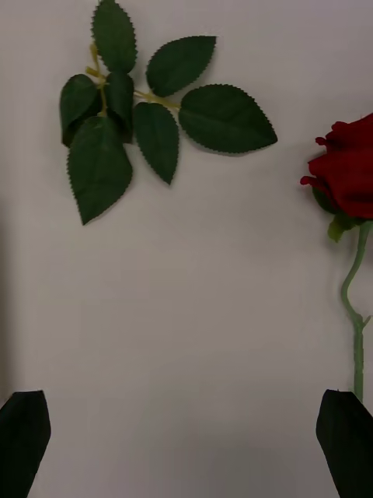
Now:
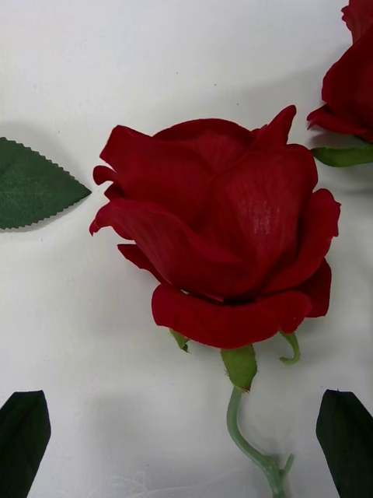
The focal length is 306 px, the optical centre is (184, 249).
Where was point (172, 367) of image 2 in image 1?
[311, 257]
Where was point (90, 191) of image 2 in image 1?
[277, 140]
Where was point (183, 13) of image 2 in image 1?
[355, 33]
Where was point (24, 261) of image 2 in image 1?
[228, 176]
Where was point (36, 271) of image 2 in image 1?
[235, 184]
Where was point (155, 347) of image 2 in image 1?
[303, 243]
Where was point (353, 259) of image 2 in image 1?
out of view
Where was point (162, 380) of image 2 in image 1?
[304, 264]
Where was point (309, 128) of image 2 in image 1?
out of view
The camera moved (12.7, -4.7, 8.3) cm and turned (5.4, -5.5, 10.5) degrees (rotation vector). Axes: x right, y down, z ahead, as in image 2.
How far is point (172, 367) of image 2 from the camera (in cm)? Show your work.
Match in image 1: (311, 257)
Lens distortion: small
Corrected for the turn = (311, 257) rotated by (-5.4, 5.5, -10.5) degrees = (349, 260)
Parallax in x = 349 - 172 = 177 px
Pixels from centre = 349 - 184 = 165 px
Depth = (focal length * move right - pixels from centre * move ahead) / parallax = (306 * 12.7 - 165 * 8.3) / 177 = (3886.2 - 1369.5) / 177 = 2516.7 / 177 = 14.2 cm
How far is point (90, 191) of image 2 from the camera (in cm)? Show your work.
Match in image 1: (277, 140)
Lens distortion: small
Corrected for the turn = (277, 140) rotated by (-5.4, 5.5, -10.5) degrees = (287, 151)
Parallax in x = 287 - 90 = 197 px
Pixels from centre = 287 - 184 = 103 px
Depth = (focal length * move right - pixels from centre * move ahead) / parallax = (306 * 12.7 - 103 * 8.3) / 197 = (3886.2 - 854.9) / 197 = 3031.3 / 197 = 15.4 cm
